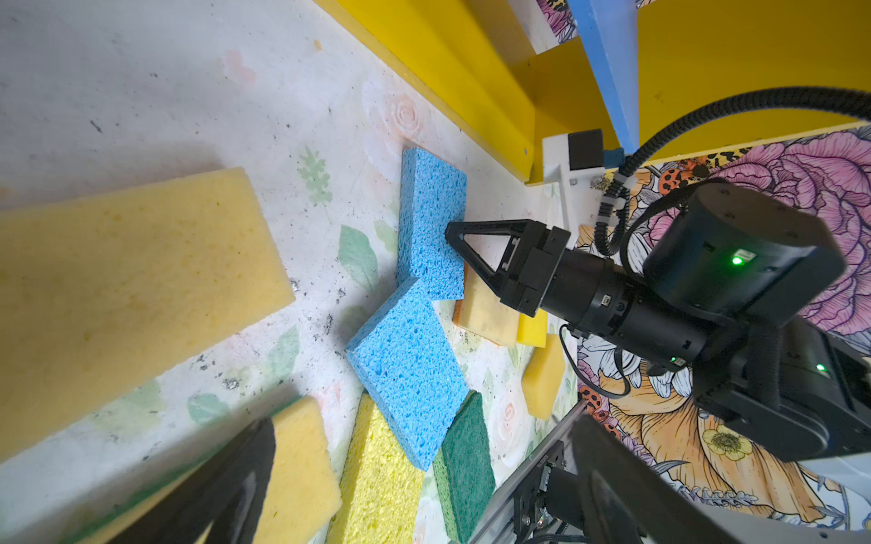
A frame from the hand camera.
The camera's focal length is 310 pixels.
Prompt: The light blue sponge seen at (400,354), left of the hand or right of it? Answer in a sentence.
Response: For alignment with the light blue sponge seen at (400,354), the direction of travel is left.

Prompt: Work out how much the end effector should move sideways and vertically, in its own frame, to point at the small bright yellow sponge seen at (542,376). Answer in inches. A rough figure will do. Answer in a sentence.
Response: Aligning the claw with the small bright yellow sponge seen at (542,376) in the tool frame takes 7 inches to the right and 10 inches down.

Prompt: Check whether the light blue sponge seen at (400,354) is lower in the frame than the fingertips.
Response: No.

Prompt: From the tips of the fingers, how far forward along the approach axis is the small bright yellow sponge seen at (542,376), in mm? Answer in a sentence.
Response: Counting only the direction the gripper points, the small bright yellow sponge seen at (542,376) is ahead of the jaw tips by 270 millimetres.

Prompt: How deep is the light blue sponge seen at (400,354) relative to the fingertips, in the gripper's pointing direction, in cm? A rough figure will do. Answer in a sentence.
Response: The along-axis distance from the fingertips to the light blue sponge seen at (400,354) works out to 11 centimetres.

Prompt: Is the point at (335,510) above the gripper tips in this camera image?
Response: No.

